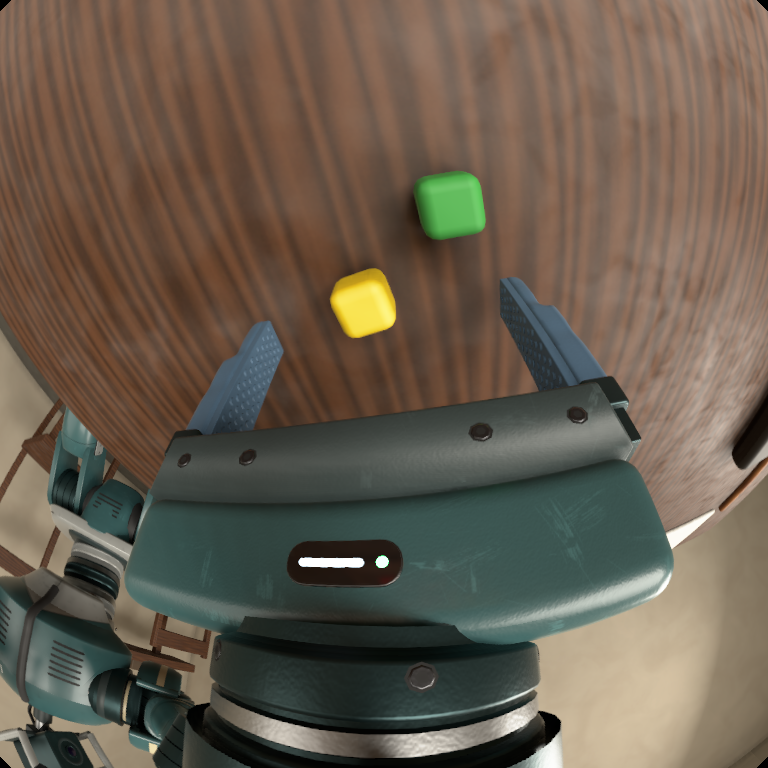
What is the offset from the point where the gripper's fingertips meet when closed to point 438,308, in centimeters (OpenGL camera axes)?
(2.8, 0.7, -1.4)

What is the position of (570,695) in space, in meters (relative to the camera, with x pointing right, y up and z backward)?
(1.203, -2.009, -1.119)

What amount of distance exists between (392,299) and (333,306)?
0.093 ft

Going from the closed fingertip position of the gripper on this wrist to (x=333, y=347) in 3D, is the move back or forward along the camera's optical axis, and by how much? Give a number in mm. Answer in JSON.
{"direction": "forward", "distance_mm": 31}

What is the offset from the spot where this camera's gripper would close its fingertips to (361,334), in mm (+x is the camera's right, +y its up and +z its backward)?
(-10, -10, 2)

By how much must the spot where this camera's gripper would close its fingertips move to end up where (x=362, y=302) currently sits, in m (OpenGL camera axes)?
(-0.009, 0.002, 0.014)

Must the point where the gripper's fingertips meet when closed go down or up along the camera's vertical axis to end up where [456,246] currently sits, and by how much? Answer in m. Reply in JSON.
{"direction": "up", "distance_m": 0.032}

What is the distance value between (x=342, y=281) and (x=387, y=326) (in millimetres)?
30

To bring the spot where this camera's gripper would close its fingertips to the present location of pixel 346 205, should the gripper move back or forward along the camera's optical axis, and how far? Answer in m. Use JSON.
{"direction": "back", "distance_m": 0.021}

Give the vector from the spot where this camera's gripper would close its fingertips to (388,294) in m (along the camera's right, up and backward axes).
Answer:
(0.002, 0.007, 0.009)

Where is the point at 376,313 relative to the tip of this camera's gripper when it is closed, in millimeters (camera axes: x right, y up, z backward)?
(-3, -2, 11)

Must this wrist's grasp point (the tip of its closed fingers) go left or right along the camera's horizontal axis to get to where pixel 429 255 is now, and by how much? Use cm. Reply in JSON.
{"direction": "right", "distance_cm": 2.2}

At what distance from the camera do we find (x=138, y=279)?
0.146 m

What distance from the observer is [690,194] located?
100 millimetres

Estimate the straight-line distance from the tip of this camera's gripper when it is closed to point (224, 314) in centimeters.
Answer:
9.2

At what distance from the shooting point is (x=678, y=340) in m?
0.165

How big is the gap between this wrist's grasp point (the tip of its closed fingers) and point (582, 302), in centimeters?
11.3

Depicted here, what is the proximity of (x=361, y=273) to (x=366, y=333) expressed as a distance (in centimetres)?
2.8

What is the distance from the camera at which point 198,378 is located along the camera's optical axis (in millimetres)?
197

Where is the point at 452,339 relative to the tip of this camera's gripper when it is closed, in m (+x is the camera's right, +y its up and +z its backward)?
(0.038, -0.008, -0.026)
